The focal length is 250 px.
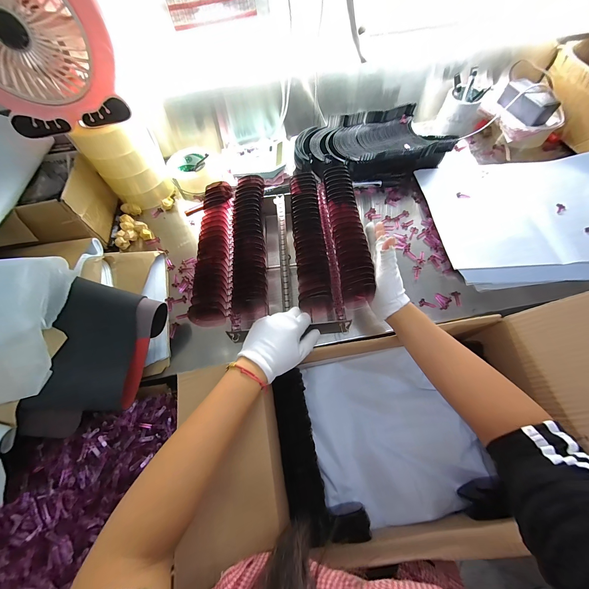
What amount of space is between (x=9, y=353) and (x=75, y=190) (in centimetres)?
32.3

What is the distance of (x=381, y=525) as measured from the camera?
386mm

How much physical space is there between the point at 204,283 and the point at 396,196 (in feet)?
1.64

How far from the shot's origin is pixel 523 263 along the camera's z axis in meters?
0.52

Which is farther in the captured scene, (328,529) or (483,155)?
(483,155)

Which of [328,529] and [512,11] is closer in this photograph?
[328,529]

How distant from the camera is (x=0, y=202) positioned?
42.7 centimetres

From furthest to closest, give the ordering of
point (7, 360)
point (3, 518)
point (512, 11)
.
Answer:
1. point (512, 11)
2. point (3, 518)
3. point (7, 360)

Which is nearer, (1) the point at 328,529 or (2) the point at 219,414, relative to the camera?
(2) the point at 219,414

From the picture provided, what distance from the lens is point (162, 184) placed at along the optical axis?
0.63m

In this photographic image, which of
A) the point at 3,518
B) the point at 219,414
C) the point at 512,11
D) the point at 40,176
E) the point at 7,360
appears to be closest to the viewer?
the point at 219,414

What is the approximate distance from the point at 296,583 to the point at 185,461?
0.458 ft

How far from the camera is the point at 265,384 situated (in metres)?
0.34

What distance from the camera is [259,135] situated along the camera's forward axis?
2.358 ft

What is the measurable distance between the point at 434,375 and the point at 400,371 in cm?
15.0

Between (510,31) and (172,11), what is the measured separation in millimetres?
781

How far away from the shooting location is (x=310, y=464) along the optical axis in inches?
16.05

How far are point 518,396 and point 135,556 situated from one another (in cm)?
40.9

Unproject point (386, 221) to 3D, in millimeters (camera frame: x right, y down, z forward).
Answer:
(211, -168, 577)

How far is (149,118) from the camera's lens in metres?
0.69

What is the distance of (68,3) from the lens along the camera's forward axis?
0.36 metres

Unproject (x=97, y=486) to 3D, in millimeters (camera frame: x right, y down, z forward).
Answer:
(-314, 305, 398)

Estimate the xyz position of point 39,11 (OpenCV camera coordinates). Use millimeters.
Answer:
(-394, -438, 388)
